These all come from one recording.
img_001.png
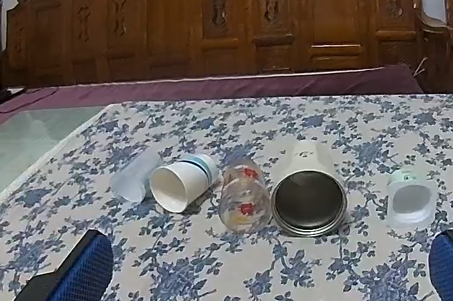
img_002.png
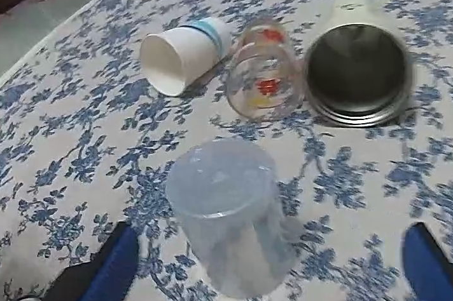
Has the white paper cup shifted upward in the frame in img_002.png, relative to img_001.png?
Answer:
yes
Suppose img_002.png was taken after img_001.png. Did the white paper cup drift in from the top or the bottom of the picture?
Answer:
the bottom
